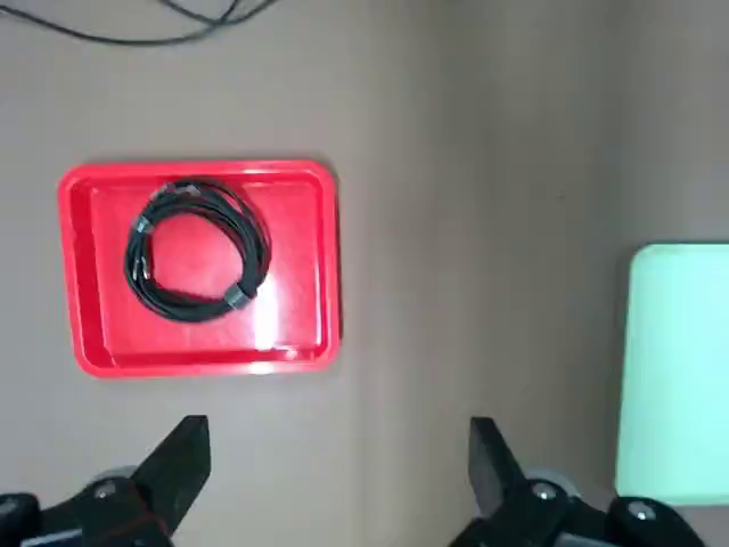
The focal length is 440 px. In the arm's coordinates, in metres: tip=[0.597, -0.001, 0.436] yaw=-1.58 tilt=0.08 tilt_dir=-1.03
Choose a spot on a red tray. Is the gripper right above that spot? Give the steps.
Red tray: at (285, 331)
Going straight down, the gripper lands at: (342, 291)
Offset right in the picture ≈ -0.077 m
Offset up in the picture ≈ -0.052 m
Picture right, in the arm's axes = (cos(yaw), sin(yaw)) = (cos(-1.58), sin(-1.58)) = (-0.009, -1.000)
Picture up, in the arm's axes = (-sin(yaw), cos(yaw)) = (1.000, -0.009)
Move = offset right × picture right + offset up × picture up = -0.077 × (-0.009, -1.000) + (-0.052) × (1.000, -0.009) = (-0.051, 0.077) m
New position = tip + move = (0.597, -0.001) + (-0.051, 0.077) = (0.546, 0.076) m
Distance to move = √((-0.051)² + 0.077²) = 0.092 m
Lined up (within 0.02 m)? 0.092 ≥ 0.02, so no
